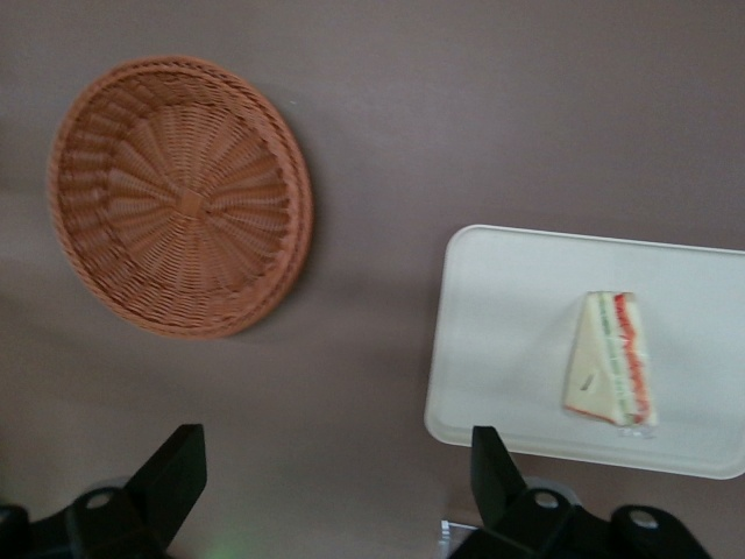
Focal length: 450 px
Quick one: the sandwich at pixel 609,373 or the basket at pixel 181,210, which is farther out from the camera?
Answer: My answer is the basket.
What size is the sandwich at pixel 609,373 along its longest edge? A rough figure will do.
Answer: I'd put the sandwich at pixel 609,373 at 6 inches.
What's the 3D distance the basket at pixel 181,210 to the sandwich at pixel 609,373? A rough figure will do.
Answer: Straight line: 19 inches.
